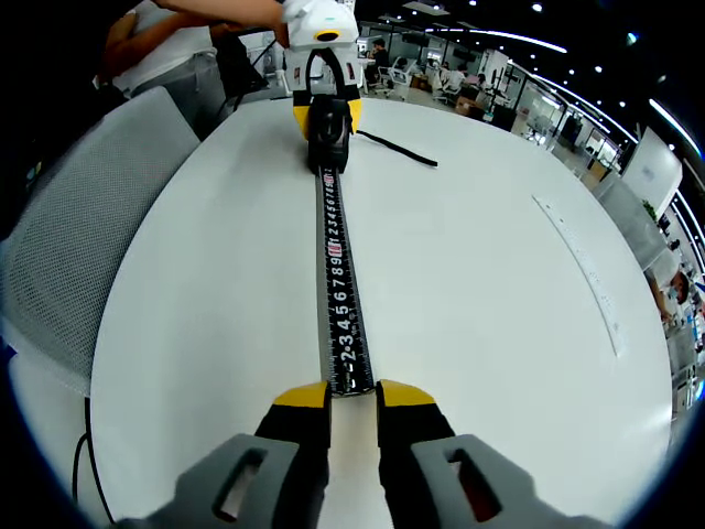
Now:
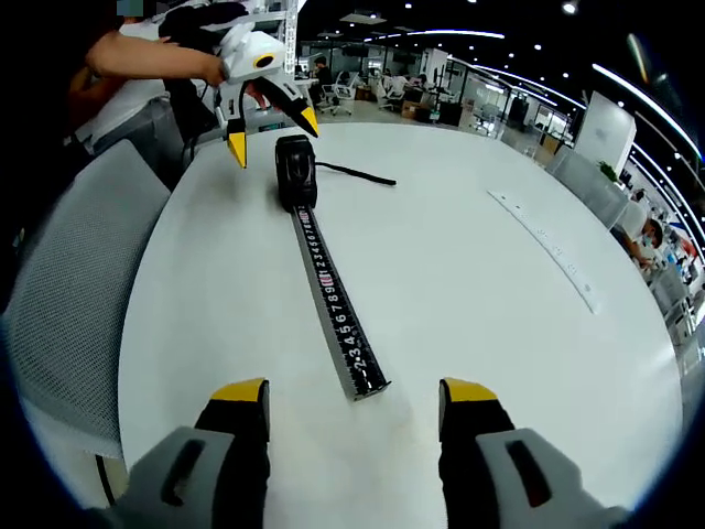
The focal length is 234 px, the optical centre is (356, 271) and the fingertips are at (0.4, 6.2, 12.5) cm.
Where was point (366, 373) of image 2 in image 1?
[353, 367]
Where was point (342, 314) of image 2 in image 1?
[342, 292]
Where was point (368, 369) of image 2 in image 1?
[356, 364]
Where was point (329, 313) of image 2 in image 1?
[328, 287]
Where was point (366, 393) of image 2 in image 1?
[345, 393]
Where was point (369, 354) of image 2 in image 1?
[362, 345]
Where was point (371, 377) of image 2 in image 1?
[357, 374]
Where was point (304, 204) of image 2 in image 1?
[332, 167]
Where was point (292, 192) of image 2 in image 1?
[320, 151]
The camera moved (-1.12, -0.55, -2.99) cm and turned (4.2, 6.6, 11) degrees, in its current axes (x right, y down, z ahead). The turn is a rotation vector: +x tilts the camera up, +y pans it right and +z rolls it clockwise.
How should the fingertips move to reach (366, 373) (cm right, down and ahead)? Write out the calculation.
In image 1: (353, 367)
Lens distortion: small
With the camera's turn undone = (353, 367) rotated by (-4.2, -6.6, -11) degrees = (346, 389)
Disparity in x = 346 - 366 = -20 px
Pixels from centre = 346 - 356 = -10 px
Depth = (focal length * move right - pixels from centre * move ahead) / disparity = (234 * (-1.12) - (-10) * (-2.99)) / (-20) = (-262.08 - 29.9) / (-20) = -291.98 / (-20) = 14.6 cm
Right of the camera ≈ 0.7 cm
Down from the camera ≈ 6.8 cm
From the fingertips = (right, down, depth) - fingertips = (0.7, 6.8, 14.6) - (0.4, 6.2, 12.5) = (0.3, 0.6, 2.1) cm
If I closed now, would that point be between the fingertips? no
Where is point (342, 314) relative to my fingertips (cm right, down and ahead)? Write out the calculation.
In image 1: (342, 292)
Lens distortion: small
With the camera's turn undone = (342, 292) rotated by (-4.2, -6.6, -11) degrees = (321, 315)
Disparity in x = 321 - 342 = -21 px
Pixels from centre = 321 - 356 = -35 px
Depth = (focal length * move right - pixels from centre * move ahead) / disparity = (234 * (-1.12) - (-35) * (-2.99)) / (-21) = (-262.08 - 104.65) / (-21) = -366.73 / (-21) = 17.5 cm
Right of the camera = (x - centre x) * depth / focal length = (342 - 356) * 17.5 / 234 = -1.0 cm
Down from the camera = (y - centre y) * depth / focal length = (314 - 271) * 17.5 / 234 = 3.2 cm
From the fingertips = (right, down, depth) - fingertips = (-1.0, 3.2, 17.5) - (0.4, 6.2, 12.5) = (-1.4, -3.0, 5.0) cm
If I closed now, would that point be between the fingertips? no
